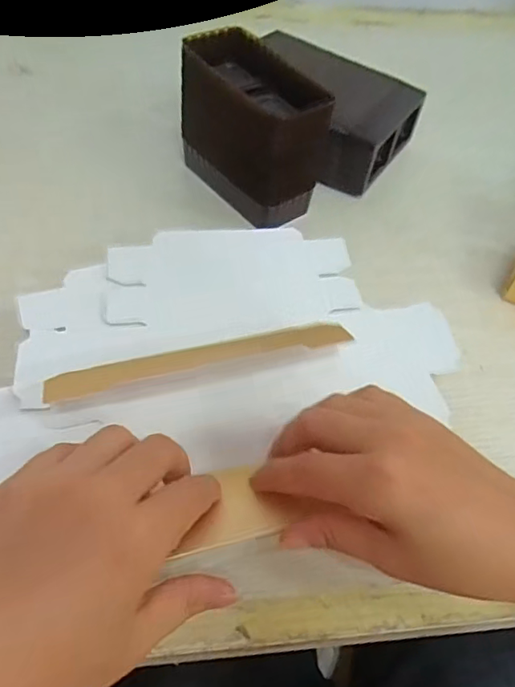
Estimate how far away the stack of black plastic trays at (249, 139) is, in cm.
41.2
